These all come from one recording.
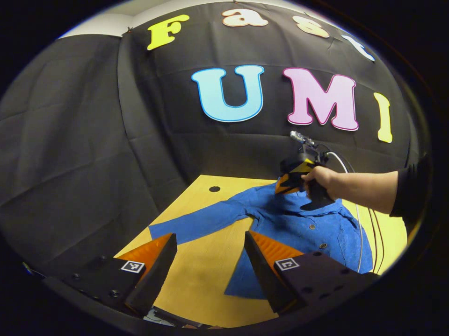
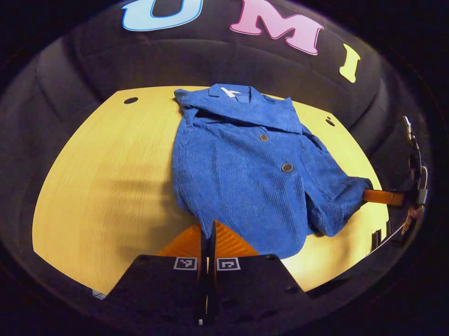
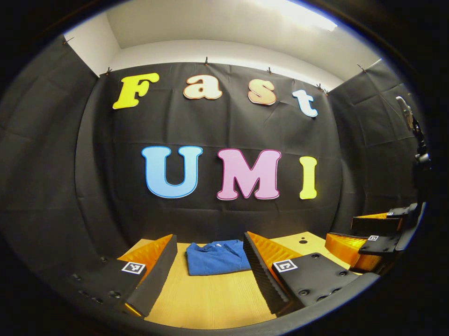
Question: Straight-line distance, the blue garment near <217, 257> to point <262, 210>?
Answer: 40.3 cm

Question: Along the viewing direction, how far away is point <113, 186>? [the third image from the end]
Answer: 65.9 cm

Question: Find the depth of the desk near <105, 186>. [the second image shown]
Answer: 20.1 cm

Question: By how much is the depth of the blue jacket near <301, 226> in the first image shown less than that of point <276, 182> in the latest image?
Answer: 46.0 cm

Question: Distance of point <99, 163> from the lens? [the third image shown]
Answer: 67.6 cm

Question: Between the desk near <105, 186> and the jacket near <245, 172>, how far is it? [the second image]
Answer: 25.3 cm

